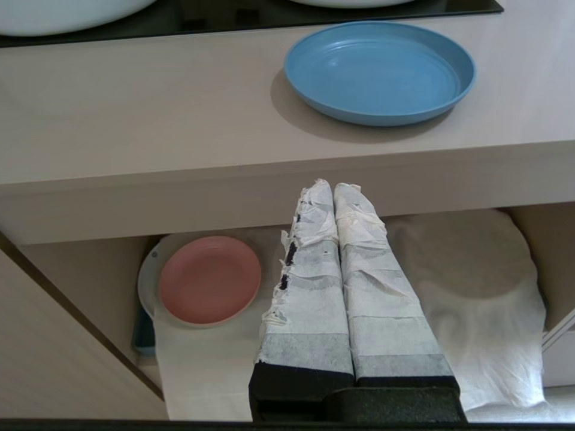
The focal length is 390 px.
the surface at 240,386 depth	70 cm
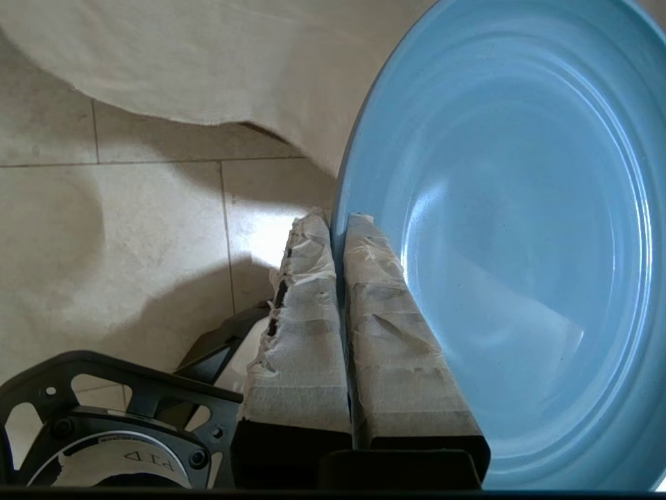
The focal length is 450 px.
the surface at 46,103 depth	62 cm
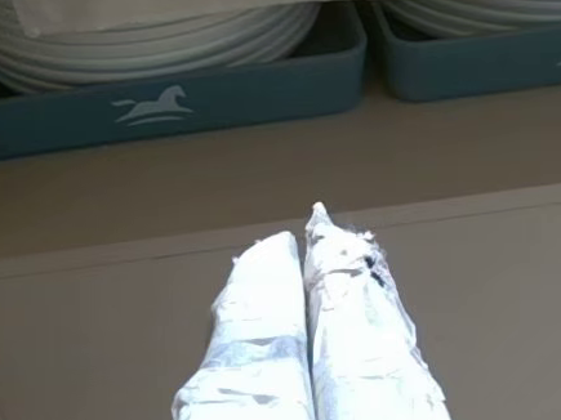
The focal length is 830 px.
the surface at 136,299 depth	50 cm
